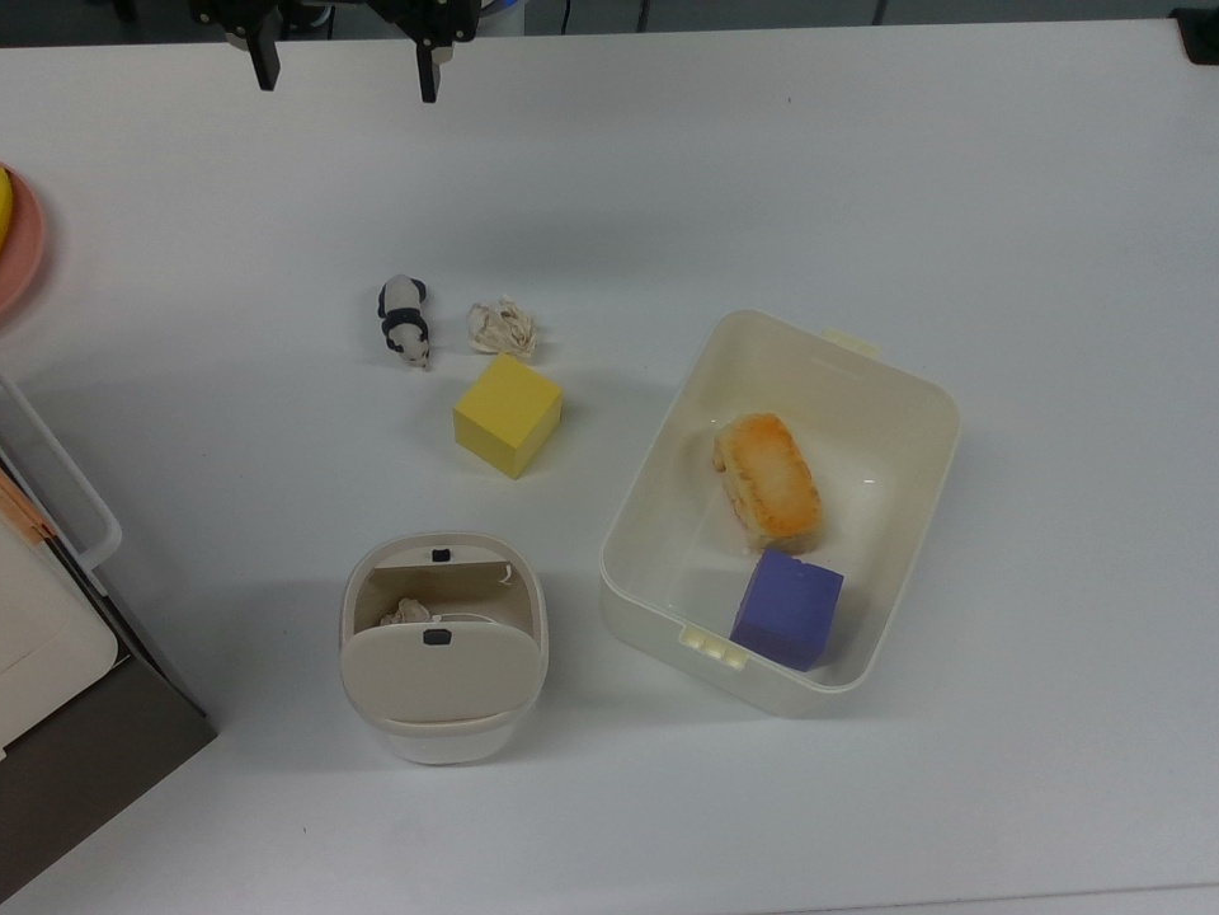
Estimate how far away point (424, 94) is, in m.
0.626
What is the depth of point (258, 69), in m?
0.625
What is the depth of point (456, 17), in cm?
57.7
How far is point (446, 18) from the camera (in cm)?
57.8
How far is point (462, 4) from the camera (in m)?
0.570
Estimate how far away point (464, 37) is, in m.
0.587
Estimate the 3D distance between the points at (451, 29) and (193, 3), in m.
0.135
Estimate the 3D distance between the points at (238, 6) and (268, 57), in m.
0.035
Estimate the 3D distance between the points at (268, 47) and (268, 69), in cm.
1.1
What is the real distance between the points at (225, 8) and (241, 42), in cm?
2.2
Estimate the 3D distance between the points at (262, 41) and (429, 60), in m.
0.093
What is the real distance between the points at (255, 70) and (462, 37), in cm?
12.3
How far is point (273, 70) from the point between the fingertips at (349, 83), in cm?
4.3
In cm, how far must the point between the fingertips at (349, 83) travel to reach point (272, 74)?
4.4
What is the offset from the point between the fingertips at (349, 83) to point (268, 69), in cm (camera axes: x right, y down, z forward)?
-4.4, -0.5, -0.8
